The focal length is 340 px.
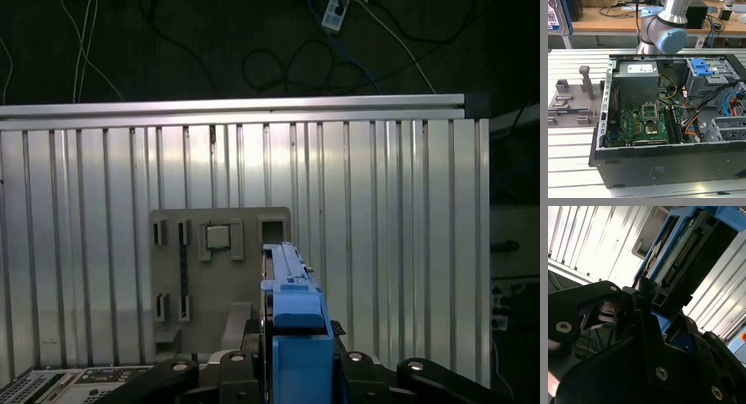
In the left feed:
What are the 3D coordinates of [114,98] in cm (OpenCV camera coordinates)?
(-61.3, -43.0, 131.8)

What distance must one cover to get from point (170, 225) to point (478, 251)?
1.526 feet

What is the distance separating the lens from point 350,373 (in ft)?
0.34

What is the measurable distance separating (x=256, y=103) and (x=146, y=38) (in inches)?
42.11

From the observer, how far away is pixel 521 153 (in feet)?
4.29

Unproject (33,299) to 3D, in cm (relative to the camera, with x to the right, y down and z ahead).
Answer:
(-35.7, 14.0, 50.1)

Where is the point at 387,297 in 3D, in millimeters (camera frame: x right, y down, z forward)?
(180, 138, 507)

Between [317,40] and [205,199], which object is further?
[317,40]

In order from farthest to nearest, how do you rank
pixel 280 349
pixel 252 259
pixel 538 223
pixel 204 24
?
pixel 204 24, pixel 538 223, pixel 252 259, pixel 280 349

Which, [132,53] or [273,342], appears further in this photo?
[132,53]

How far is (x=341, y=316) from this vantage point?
506 millimetres

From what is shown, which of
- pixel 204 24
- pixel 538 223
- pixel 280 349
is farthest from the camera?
pixel 204 24

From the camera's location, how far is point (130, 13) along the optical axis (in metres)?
1.30

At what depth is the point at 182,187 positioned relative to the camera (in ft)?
1.63

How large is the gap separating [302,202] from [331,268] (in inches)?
4.38

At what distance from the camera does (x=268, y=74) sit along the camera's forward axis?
131.5 centimetres

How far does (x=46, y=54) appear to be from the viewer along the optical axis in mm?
1314

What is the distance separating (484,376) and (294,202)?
15.73 inches

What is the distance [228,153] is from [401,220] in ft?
0.92

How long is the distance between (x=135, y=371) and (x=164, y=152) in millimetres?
325

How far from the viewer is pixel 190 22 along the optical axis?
51.37 inches

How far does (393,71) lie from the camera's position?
1.32m

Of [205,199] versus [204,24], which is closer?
[205,199]
